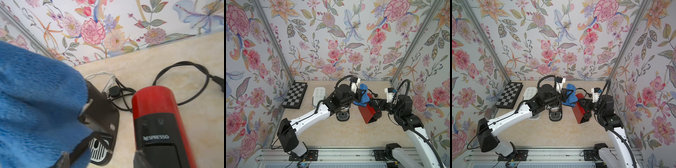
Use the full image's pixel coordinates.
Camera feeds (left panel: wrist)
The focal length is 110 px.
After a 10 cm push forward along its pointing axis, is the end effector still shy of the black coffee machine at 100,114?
Yes.
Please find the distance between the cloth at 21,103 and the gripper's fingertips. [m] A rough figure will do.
0.08 m.
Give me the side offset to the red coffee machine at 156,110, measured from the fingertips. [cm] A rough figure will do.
Right by 9 cm.
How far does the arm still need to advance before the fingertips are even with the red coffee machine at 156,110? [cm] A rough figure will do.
9 cm.
